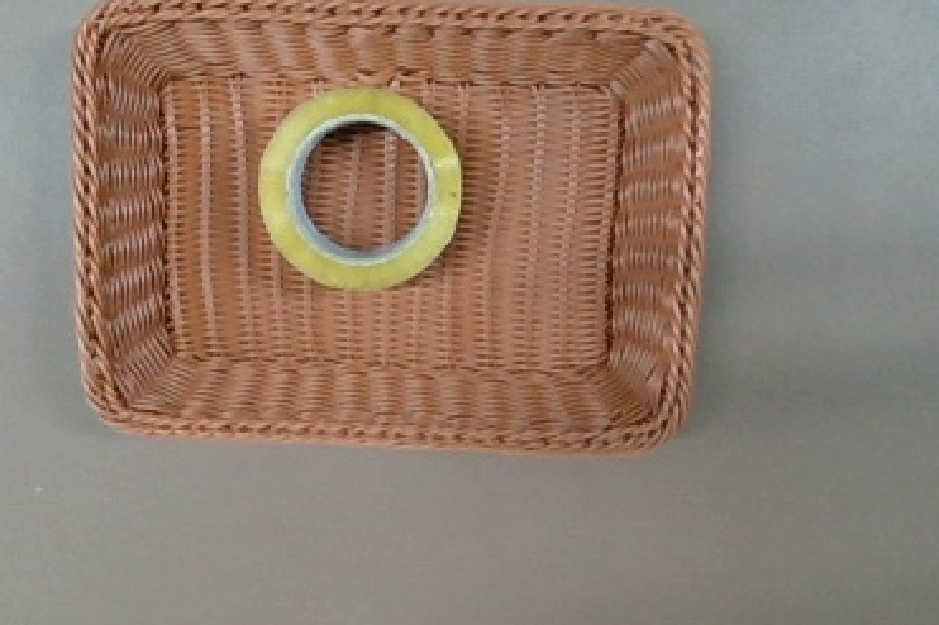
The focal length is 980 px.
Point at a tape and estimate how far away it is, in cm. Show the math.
Pixel: (360, 185)
Opposite edges: (259, 189), (459, 189)
Size in the image = 459 - 259 = 200 px
Physical size: about 11.0 cm
Distance from the camera = focal length * physical size / size in the image = 980 * 11.0 / 200 = 53.9 cm
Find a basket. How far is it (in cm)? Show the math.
Pixel: (127, 216)
Opposite edges: (78, 209), (703, 235)
Size in the image = sqrt((703 - 78)^2 + (235 - 209)^2) = 626 px
Physical size: about 34.4 cm
Distance from the camera = focal length * physical size / size in the image = 980 * 34.4 / 626 = 53.9 cm
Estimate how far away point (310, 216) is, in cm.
59.4
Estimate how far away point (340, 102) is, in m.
0.532
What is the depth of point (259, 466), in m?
0.622
